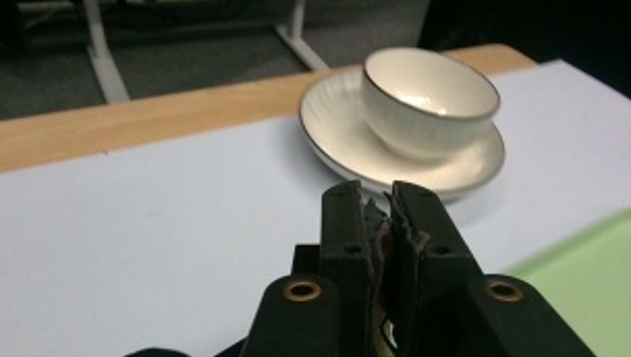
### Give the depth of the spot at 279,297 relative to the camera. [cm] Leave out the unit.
7.1

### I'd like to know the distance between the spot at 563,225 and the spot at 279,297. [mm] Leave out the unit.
369

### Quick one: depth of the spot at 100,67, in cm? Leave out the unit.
155.9

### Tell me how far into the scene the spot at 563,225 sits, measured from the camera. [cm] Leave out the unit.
36.9

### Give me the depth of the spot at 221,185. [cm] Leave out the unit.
34.9

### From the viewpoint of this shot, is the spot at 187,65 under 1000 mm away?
No.

